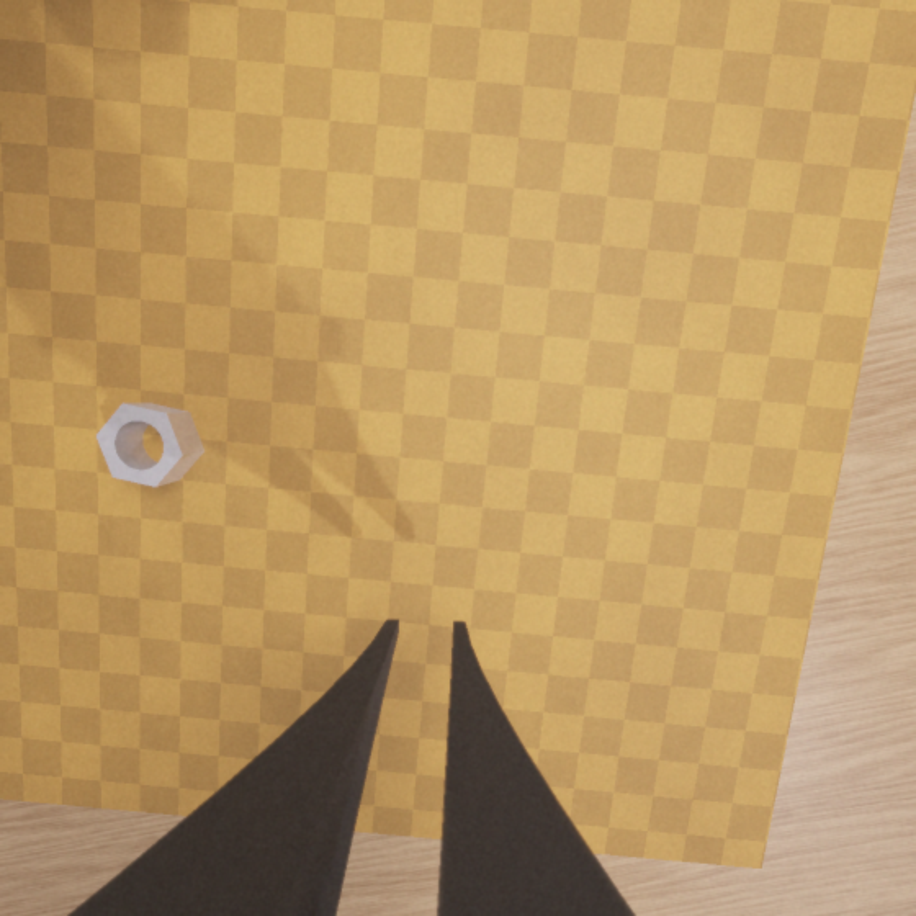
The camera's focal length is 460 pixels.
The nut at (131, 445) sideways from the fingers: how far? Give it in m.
0.106 m left
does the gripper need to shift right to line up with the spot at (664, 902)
Yep
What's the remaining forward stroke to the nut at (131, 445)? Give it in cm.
Roughly 2.5 cm
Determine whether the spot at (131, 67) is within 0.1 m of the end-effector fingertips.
Nope
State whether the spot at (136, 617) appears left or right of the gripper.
Left
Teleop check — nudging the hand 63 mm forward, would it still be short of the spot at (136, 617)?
Nope
